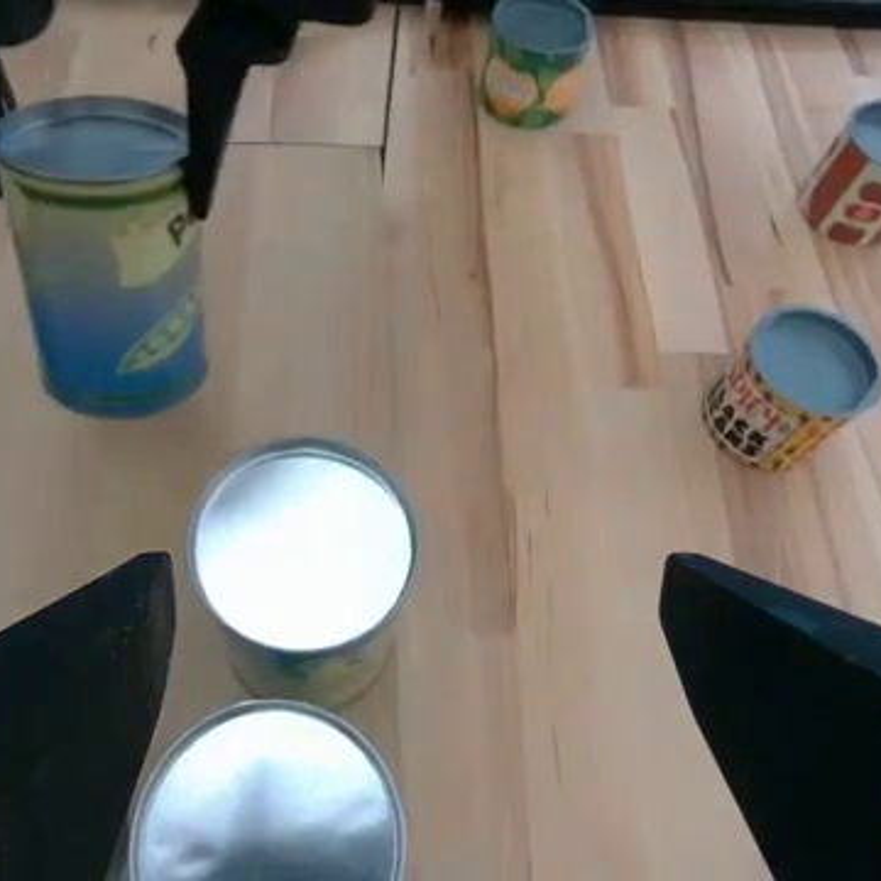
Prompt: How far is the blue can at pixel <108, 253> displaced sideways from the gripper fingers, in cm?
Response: 9.3 cm to the left.

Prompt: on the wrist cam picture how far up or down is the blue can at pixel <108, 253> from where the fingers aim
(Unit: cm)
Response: 2.4 cm up.

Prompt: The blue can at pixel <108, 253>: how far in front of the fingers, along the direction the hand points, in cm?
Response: 17.0 cm.

